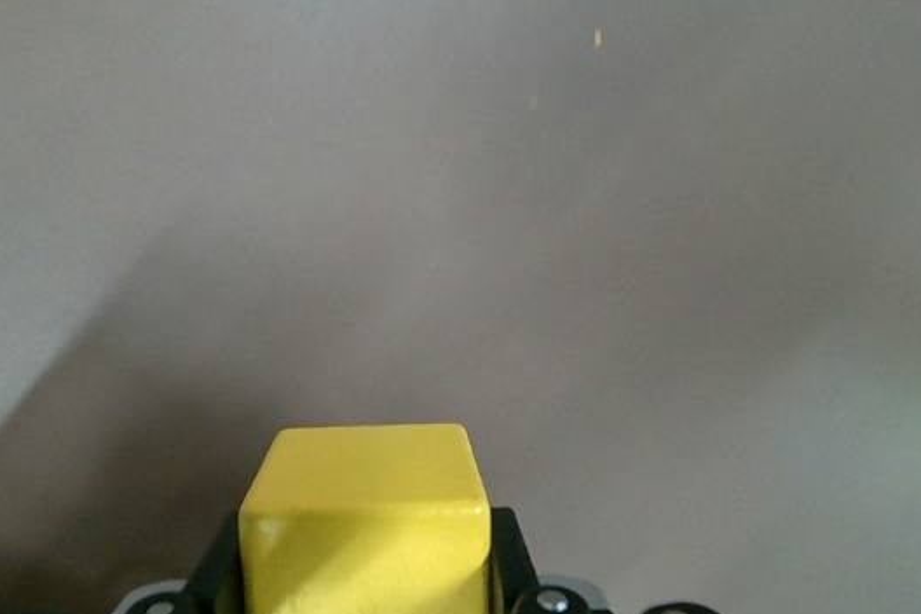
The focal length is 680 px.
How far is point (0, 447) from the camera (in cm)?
33.6
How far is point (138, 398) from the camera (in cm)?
34.1
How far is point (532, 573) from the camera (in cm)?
12.6
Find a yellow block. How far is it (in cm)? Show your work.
Pixel: (363, 518)
Edges: (243, 567), (485, 567)
Size in pixels = 485 - 243 = 242 px
Physical size ≈ 4.8 cm
Depth = focal length * physical size / size in pixels = 680 * 4.8 / 242 = 13.5 cm
